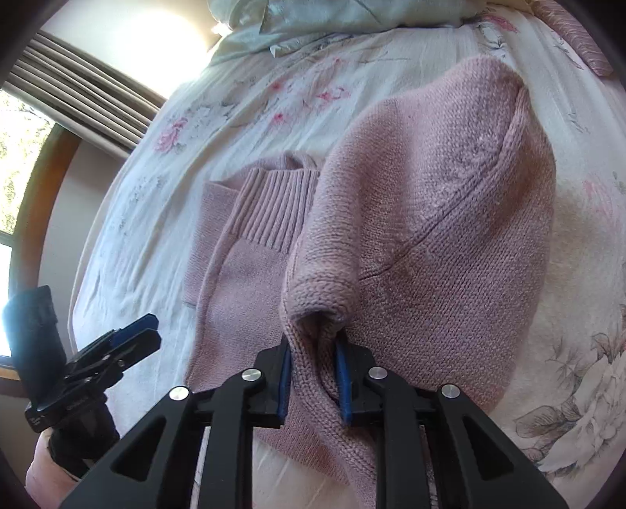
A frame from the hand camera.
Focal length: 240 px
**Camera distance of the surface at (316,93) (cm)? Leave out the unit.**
27.2

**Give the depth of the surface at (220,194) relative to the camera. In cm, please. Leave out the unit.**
24.8

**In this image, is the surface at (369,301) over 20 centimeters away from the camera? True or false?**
false

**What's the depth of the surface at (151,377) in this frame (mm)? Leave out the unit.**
289

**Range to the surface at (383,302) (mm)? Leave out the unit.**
121

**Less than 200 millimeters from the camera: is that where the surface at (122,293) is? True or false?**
false

